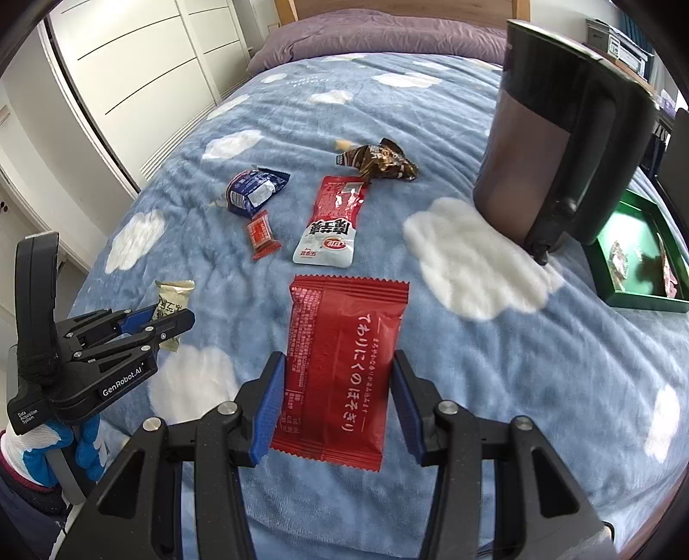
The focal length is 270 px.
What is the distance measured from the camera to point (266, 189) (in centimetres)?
32.9

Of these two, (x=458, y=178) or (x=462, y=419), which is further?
(x=458, y=178)

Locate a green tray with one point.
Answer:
[636,259]

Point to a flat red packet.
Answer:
(340, 365)

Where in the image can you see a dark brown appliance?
(556, 142)

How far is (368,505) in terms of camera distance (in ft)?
0.52

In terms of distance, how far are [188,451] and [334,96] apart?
0.66 m

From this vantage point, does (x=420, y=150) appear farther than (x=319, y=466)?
Yes

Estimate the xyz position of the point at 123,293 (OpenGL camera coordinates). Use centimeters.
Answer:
(-34.8, -0.7, -33.1)

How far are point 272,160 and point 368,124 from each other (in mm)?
175

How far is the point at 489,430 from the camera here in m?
0.07

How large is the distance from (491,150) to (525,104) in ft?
0.28

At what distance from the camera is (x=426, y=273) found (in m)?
0.25

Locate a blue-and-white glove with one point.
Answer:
(64, 444)

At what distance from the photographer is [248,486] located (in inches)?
7.15

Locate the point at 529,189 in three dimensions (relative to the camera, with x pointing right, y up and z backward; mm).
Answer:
(189, 97, -196)

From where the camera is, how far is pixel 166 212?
0.40m

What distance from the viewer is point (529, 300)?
20.8 centimetres

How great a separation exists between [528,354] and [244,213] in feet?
1.19

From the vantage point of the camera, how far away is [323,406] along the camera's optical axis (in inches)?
4.23

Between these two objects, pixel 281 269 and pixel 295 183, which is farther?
pixel 295 183
